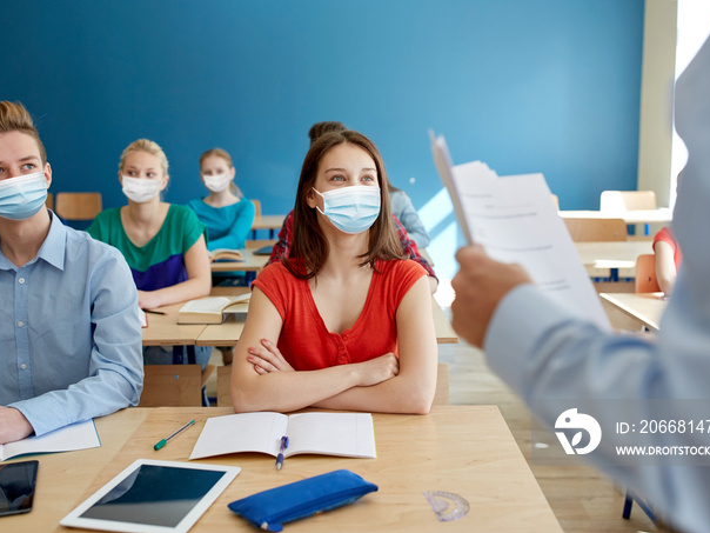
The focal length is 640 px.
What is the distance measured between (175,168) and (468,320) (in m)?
6.57

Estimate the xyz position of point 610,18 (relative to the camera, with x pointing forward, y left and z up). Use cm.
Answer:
(646, -257, 249)

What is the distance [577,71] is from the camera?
656cm

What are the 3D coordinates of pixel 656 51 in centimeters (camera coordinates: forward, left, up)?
(619, -290, 207)

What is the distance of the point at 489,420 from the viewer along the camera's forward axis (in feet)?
4.88

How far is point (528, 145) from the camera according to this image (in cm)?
667

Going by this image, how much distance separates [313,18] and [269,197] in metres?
1.90

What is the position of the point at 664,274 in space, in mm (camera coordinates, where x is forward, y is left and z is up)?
(2886, -1390, -37)

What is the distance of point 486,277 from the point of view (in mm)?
675

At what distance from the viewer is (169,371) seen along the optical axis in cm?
238

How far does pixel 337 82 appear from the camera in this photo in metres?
6.70

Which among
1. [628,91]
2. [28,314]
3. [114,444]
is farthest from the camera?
[628,91]

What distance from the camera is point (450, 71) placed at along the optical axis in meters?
6.63

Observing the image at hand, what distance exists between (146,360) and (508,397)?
2.11 meters

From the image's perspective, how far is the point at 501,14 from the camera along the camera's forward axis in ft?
21.4

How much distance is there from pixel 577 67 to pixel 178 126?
4.21 m

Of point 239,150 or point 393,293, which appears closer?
point 393,293

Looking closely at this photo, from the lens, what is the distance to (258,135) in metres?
6.77

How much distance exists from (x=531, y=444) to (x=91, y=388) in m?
2.22

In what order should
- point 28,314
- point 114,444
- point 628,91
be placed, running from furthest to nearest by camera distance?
1. point 628,91
2. point 28,314
3. point 114,444

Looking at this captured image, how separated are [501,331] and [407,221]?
11.2 feet

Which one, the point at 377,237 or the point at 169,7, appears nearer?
the point at 377,237

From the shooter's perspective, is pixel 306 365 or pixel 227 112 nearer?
pixel 306 365
